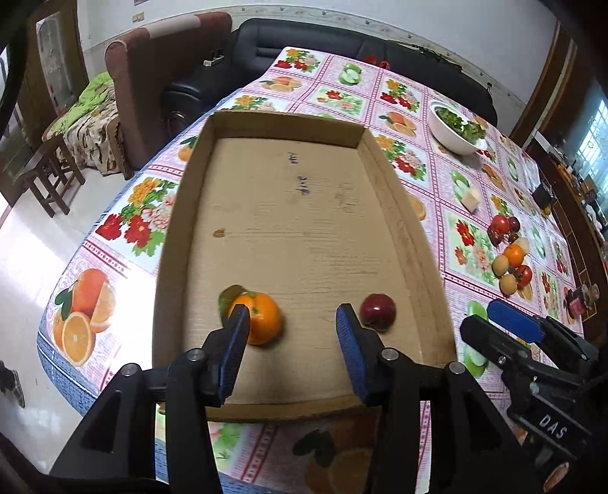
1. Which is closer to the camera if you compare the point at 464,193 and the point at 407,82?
the point at 464,193
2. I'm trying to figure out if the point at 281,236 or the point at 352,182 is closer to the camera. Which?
the point at 281,236
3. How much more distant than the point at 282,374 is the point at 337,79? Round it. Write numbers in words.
twenty-six centimetres
